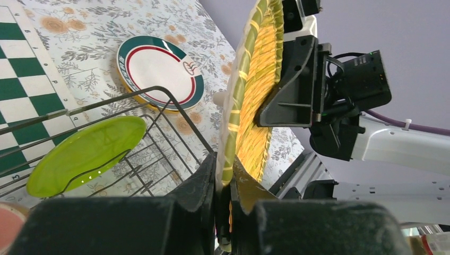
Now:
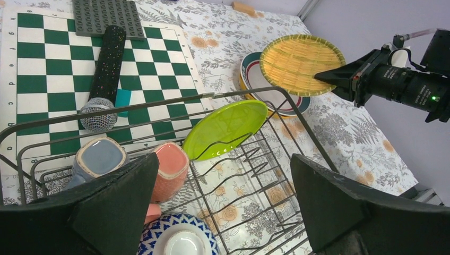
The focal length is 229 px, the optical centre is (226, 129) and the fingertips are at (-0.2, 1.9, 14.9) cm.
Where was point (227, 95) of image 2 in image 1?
[89, 108]
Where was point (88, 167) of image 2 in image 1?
out of view
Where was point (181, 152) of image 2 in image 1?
[13, 214]
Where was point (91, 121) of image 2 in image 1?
out of view
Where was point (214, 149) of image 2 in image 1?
[83, 178]
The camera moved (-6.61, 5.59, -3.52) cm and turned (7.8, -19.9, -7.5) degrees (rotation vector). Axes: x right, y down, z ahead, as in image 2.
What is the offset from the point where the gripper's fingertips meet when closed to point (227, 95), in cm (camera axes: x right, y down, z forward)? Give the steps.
In image 1: (89, 108)
Lens distortion: small
Corrected for the turn = (89, 108) rotated by (-7.8, 19.9, 7.5) degrees = (183, 130)
Shift in x = 183 - 227 = -44 px
Pixels from centre = 183 - 226 = -43 px
Depth = (focal length × move right - pixels from centre × move ahead) / shift = (229 × (-6.61) - (-43) × (-3.52)) / (-44) = (-1513.69 - 151.36) / (-44) = -1665.05 / (-44) = 37.8 cm
Right of the camera = (x - centre x) × depth / focal length = (227 - 226) × 37.8 / 229 = 0.2 cm
Down from the camera = (y - centre y) × depth / focal length = (95 - 129) × 37.8 / 229 = -5.6 cm
Offset = (right, down, depth) - fingertips = (0.2, -5.6, 37.8) - (-0.2, 1.9, 14.9) = (0.4, -7.5, 22.9) cm
Would the fingertips close on that exact spot? no
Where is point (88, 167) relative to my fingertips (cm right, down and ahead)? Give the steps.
In image 1: out of view, so can't triangulate
Depth by eye ≈ 22.8 cm
Right of the camera = (x - centre x) × depth / focal length = (88 - 226) × 22.8 / 229 = -13.7 cm
Down from the camera = (y - centre y) × depth / focal length = (167 - 129) × 22.8 / 229 = 3.8 cm
Offset = (right, down, depth) - fingertips = (-13.7, 3.8, 22.8) - (-0.2, 1.9, 14.9) = (-13.5, 1.9, 7.9) cm
Would the fingertips close on that exact spot? no
